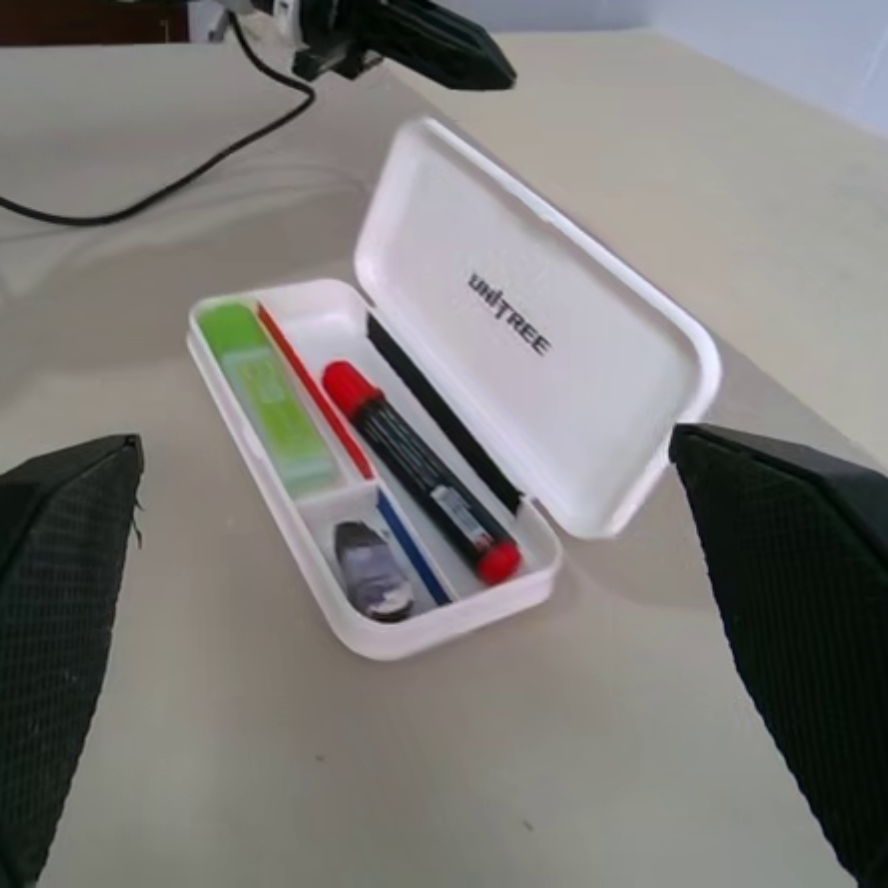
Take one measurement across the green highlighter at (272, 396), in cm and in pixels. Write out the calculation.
True size: about 2.3 cm
Edge pixels: (246, 411), (292, 386)
Size in the image = sqrt((292 - 246)^2 + (411 - 386)^2) = 52 px
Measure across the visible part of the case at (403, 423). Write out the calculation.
True size: about 15.4 cm
Edge pixels: (282, 528), (608, 249)
Size in the image = sqrt((608 - 282)^2 + (528 - 249)^2) = 429 px
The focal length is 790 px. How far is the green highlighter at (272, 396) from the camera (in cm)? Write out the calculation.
Depth = focal length * true size / size in the image = 790 * 2.3 / 52 = 34.9 cm
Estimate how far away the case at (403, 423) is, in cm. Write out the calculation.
Depth = focal length * true size / size in the image = 790 * 15.4 / 429 = 28.4 cm
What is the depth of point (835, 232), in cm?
59.1
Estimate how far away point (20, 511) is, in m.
0.072
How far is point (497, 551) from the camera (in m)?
0.283
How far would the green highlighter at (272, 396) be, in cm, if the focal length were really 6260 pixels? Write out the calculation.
Depth = focal length * true size / size in the image = 6260 * 2.3 / 52 = 276.9 cm
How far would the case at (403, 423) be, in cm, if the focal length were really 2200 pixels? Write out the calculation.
Depth = focal length * true size / size in the image = 2200 * 15.4 / 429 = 79.0 cm
